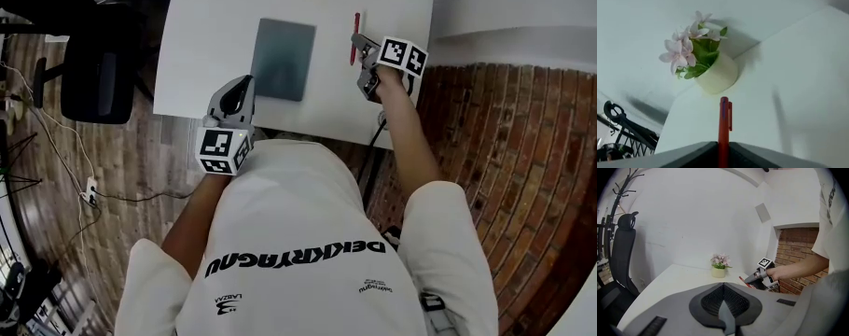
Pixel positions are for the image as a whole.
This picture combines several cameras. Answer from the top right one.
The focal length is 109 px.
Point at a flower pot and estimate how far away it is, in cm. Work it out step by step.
Pixel: (713, 68)
Edges: (710, 67), (730, 86)
Size in pixels = sqrt((730 - 710)^2 + (86 - 67)^2) = 28 px
True size ≈ 7.4 cm
Depth = focal length * true size / size in pixels = 109 * 7.4 / 28 = 28.8 cm
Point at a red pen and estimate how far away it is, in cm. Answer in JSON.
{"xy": [722, 161], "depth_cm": 9.7}
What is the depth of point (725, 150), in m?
0.101
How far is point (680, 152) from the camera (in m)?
0.079
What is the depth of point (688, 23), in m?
0.312
